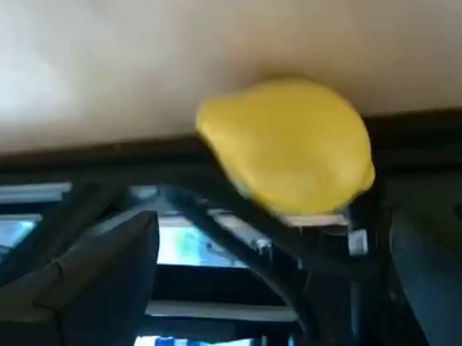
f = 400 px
Does the lemon at x=286, y=146 lie closer than 0.06 m to the tips of the claw?
(A) Yes
(B) No
A
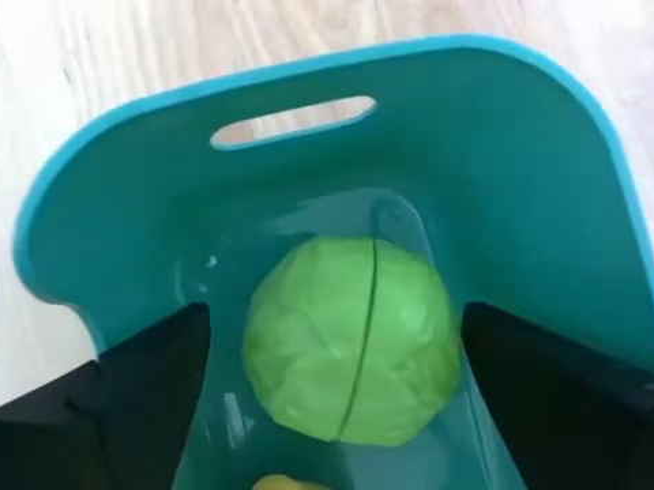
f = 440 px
Does the lime-green ball lie closer than 0.01 m to the tips of the claw?
(A) Yes
(B) No
B
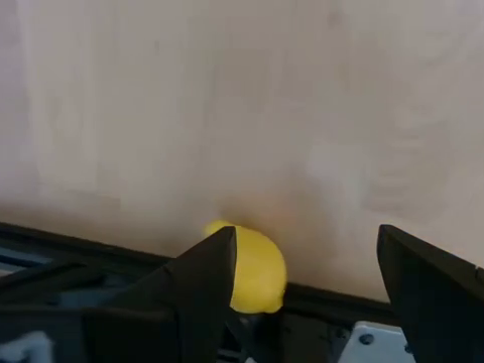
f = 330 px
Does the yellow lemon lie closer than 0.038 m to the tips of the claw?
(A) Yes
(B) No
B
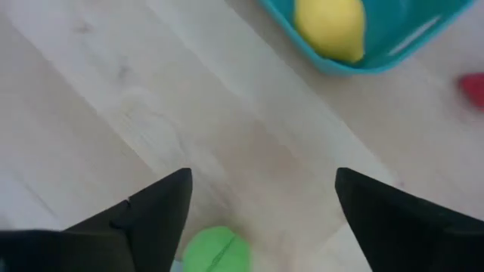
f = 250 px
Does the ball lie closer than 0.049 m to the tips of the claw?
(A) No
(B) Yes
A
